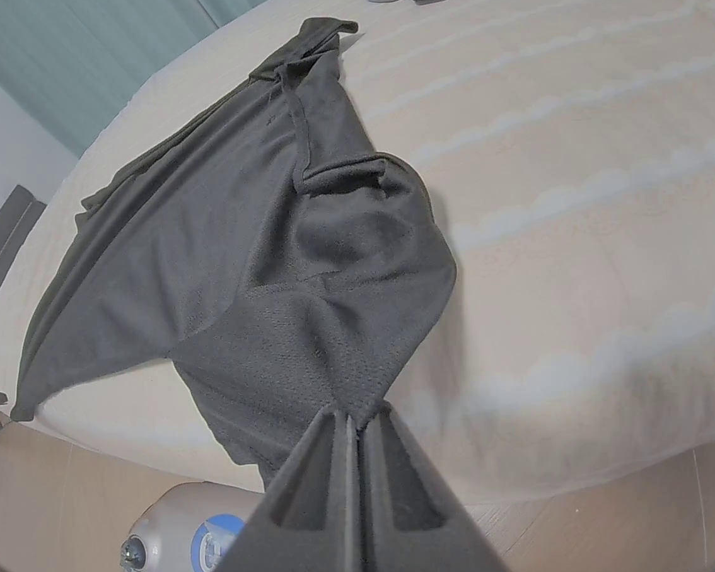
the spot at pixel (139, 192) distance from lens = 354 millimetres
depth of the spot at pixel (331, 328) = 134 millimetres
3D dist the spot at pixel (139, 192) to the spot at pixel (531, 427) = 452 millimetres
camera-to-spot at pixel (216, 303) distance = 200 millimetres
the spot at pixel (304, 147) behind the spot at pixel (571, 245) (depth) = 105 millimetres
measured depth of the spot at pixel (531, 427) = 121 millimetres
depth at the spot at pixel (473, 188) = 173 millimetres
